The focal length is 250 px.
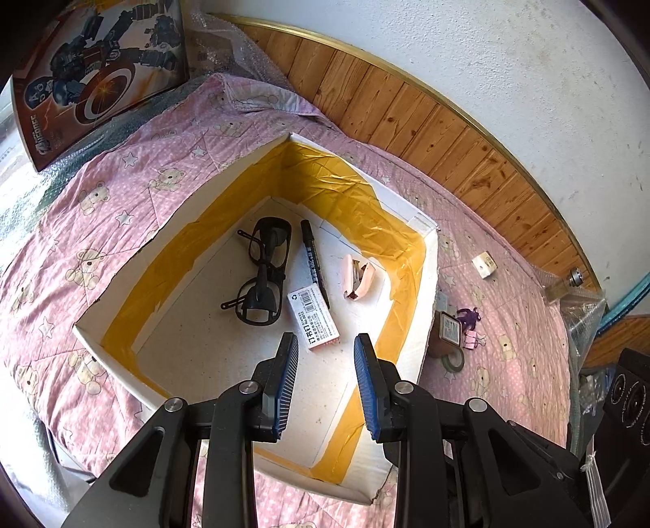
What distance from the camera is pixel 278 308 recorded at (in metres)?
0.28

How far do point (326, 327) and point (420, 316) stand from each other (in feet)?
0.34

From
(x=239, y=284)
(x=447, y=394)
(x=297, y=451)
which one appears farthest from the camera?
(x=447, y=394)

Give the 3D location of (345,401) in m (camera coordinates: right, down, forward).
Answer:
(0.024, 0.143, 0.258)

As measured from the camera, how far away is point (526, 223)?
568 mm

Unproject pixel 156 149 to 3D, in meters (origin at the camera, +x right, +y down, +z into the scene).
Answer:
(-0.286, -0.214, 0.312)

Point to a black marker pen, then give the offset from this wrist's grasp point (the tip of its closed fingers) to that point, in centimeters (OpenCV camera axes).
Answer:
(315, 260), offset (-1.2, -5.4, 19.3)

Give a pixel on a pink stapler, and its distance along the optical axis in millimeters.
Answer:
(360, 278), 332 millimeters

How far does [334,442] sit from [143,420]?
0.19m

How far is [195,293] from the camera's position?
0.25 metres

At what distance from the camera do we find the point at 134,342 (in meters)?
0.18

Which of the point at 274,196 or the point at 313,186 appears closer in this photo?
the point at 313,186

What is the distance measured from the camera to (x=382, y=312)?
12.65 inches

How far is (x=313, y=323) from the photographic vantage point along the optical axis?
273mm

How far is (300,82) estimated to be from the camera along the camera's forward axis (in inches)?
19.90

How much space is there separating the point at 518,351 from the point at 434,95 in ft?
2.07

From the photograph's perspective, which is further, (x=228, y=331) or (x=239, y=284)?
(x=239, y=284)

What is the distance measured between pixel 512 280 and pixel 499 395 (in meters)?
0.37

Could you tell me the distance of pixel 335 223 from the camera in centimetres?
36.1
